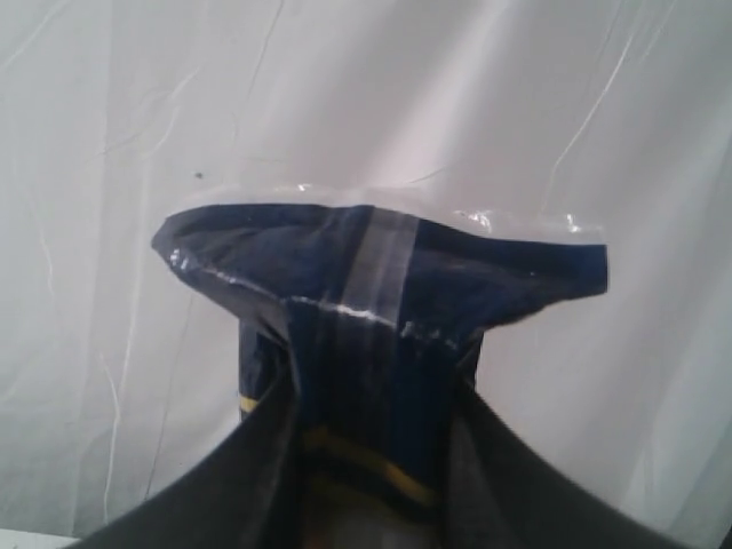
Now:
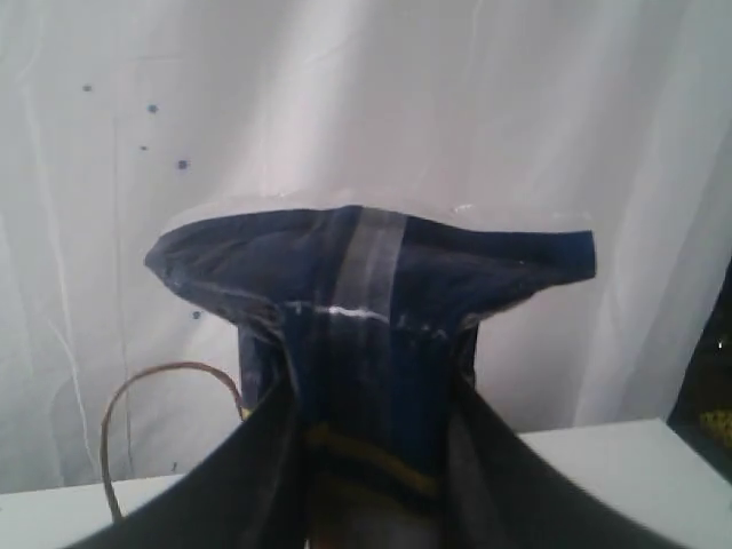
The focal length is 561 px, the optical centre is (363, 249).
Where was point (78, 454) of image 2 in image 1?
[94, 505]
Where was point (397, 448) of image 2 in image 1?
moved
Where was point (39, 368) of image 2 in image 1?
[85, 415]
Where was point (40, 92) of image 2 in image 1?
[161, 175]
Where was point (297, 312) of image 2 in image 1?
moved
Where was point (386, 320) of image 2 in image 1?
moved
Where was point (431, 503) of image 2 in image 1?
on the gripper
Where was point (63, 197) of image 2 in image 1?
[154, 265]
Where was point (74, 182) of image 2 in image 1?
hidden
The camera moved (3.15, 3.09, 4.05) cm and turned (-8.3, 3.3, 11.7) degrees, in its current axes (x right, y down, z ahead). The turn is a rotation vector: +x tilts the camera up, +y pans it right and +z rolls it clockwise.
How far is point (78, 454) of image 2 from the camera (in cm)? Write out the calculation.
Match in image 1: (94, 505)
Lens distortion: small
Corrected for the turn = (94, 505) rotated by (8.3, -3.3, -11.7) degrees = (119, 468)
Parallax in x = 119 - 78 = 41 px
Pixels from centre = 119 - 363 = -244 px
Depth = (focal length * move right - pixels from centre * move ahead) / parallax = (561 * 3.15 - (-244) * 4.05) / 41 = (1767.15 - (-988.2)) / 41 = 2755.35 / 41 = 67.2 cm
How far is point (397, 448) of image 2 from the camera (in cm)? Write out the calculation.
Match in image 1: it moved, so can't triangulate
Depth by eye: about 8.9 cm
